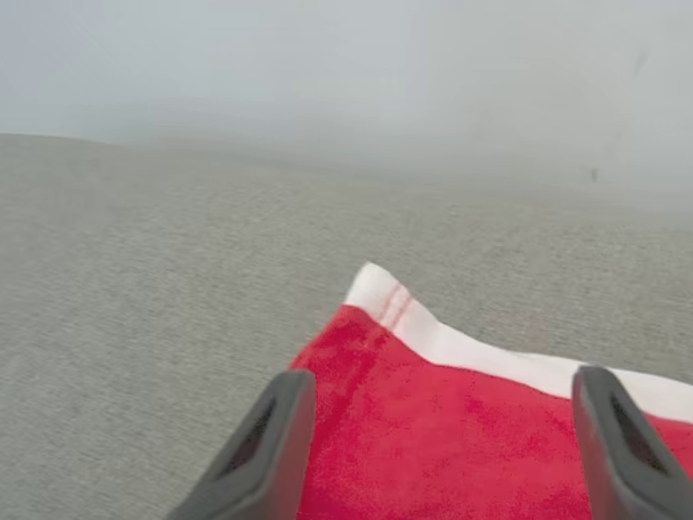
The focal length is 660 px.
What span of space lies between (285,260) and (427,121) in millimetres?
232

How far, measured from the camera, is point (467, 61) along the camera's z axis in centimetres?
47.3

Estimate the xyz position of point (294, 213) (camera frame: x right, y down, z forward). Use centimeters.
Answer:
(-2.7, -2.4, 37.2)

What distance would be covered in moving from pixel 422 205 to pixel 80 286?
0.181 meters

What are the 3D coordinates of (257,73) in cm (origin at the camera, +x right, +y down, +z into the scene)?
(-6.9, -14.9, 58.3)

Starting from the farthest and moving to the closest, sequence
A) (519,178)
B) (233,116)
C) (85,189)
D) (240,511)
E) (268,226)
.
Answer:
(233,116) > (519,178) > (85,189) > (268,226) > (240,511)

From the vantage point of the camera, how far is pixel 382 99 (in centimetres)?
53.3

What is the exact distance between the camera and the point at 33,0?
666mm

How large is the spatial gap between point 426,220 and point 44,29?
1.629 feet

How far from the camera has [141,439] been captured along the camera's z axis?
10.66 inches

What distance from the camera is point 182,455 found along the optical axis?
25.8 cm

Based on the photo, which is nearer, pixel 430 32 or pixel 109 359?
pixel 109 359

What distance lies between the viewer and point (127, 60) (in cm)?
65.7

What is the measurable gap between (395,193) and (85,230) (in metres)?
0.178

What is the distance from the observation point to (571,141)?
465 mm

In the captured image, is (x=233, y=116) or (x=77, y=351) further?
(x=233, y=116)

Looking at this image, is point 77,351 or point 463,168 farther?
point 463,168

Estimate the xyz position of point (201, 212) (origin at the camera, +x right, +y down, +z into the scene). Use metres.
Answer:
(-0.079, -0.025, 0.393)

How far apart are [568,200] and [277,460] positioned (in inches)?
17.67

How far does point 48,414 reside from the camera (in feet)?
0.972

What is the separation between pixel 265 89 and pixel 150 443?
0.386 meters

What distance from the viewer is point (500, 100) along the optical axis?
0.477 m

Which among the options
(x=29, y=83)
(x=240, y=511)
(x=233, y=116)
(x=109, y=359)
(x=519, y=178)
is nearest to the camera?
(x=240, y=511)
